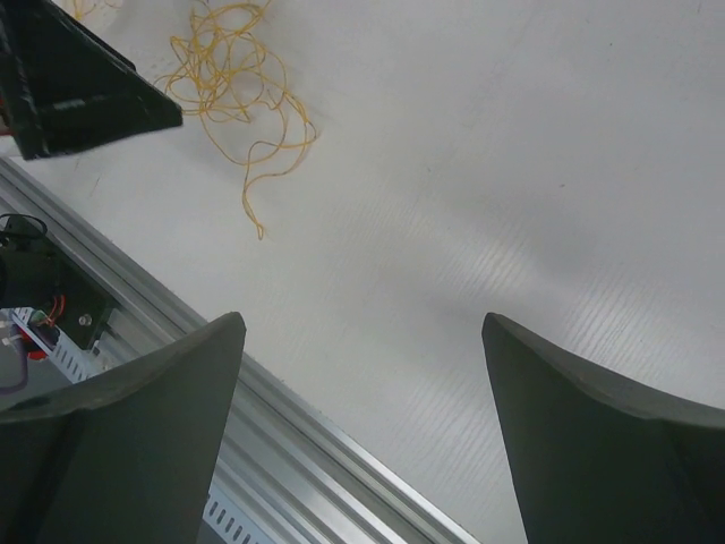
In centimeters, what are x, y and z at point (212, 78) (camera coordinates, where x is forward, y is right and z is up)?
(43.6, -15.2, 18.8)

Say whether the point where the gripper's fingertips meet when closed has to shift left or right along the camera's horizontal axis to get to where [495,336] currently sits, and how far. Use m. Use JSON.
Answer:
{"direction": "right", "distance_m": 0.042}

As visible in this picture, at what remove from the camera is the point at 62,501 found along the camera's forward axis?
6.4 cm

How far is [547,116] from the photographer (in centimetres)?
33.3

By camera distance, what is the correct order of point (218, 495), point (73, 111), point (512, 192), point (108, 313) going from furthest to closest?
point (108, 313) > point (218, 495) > point (512, 192) > point (73, 111)

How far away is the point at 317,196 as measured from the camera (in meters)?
0.394

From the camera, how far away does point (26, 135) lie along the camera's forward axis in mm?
210

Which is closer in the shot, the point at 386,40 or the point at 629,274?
the point at 629,274

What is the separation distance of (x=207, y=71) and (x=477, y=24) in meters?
0.259

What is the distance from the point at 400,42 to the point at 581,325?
27.0cm

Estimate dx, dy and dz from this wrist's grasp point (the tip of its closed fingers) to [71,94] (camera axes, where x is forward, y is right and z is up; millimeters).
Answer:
(67, -144, 103)

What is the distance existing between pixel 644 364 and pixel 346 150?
0.281 metres

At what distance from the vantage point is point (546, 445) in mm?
99

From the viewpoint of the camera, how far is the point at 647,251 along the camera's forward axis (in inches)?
12.02

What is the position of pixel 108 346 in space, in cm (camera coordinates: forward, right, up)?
(48.3, -28.4, -8.4)

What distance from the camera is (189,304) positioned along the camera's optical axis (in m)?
0.444

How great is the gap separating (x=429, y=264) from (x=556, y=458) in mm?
268

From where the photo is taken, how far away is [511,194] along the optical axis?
1.109 feet

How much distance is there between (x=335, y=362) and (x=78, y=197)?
14.28 inches

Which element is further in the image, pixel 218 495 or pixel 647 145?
pixel 218 495

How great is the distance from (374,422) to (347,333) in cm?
7.8

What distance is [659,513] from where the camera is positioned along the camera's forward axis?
0.064 meters

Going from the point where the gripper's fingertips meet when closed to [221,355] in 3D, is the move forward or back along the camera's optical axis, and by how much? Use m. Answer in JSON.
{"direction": "back", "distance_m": 0.021}

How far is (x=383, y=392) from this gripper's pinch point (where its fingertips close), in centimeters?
23.7

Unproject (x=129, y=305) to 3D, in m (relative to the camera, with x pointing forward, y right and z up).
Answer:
(0.474, -0.255, -0.038)

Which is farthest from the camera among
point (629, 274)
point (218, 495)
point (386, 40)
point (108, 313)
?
point (108, 313)

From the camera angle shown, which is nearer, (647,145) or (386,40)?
(647,145)
